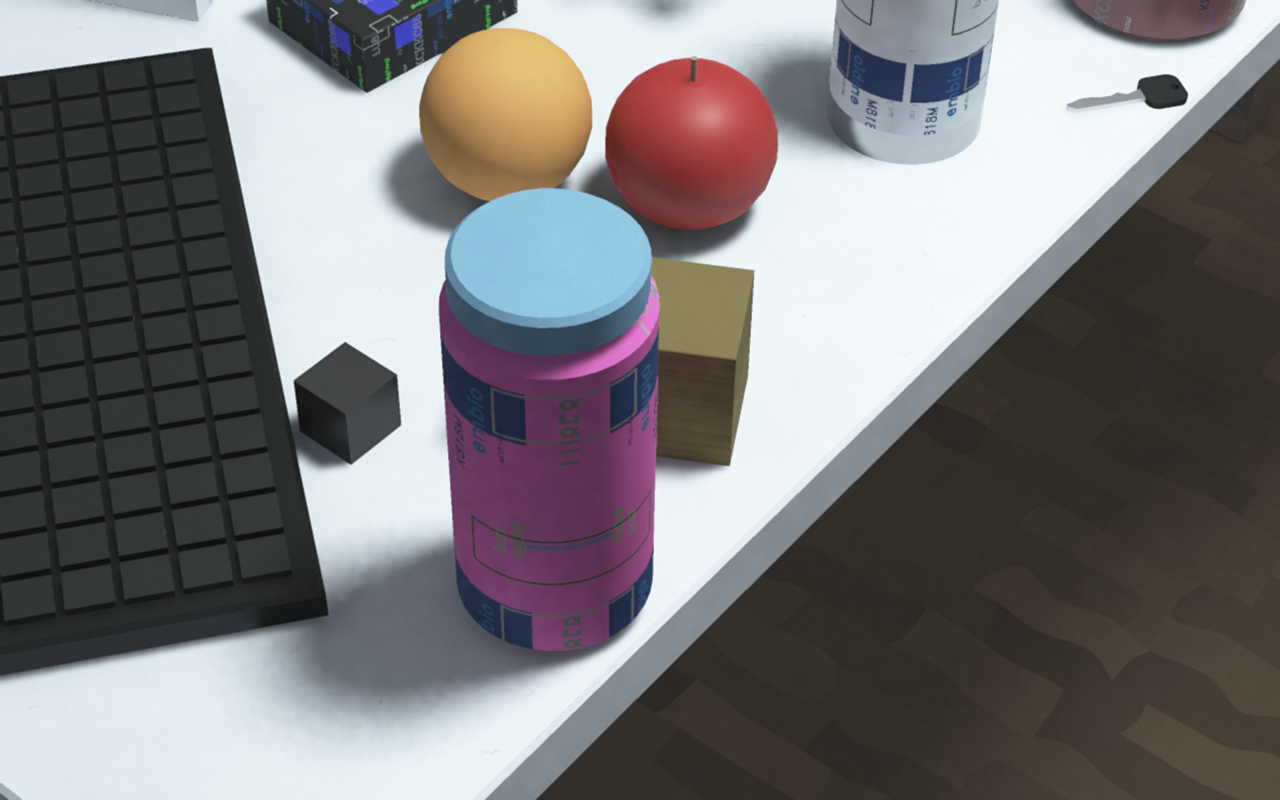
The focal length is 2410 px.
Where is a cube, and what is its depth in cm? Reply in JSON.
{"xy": [348, 402], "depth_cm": 82.8}
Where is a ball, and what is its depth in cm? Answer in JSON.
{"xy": [505, 113], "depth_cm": 89.3}
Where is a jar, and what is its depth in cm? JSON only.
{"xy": [551, 416], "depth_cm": 70.0}
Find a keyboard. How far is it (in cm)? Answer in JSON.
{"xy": [137, 374], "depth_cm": 84.8}
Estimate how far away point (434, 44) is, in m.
1.000
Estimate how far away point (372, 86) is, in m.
0.987
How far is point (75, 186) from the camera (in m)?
0.919
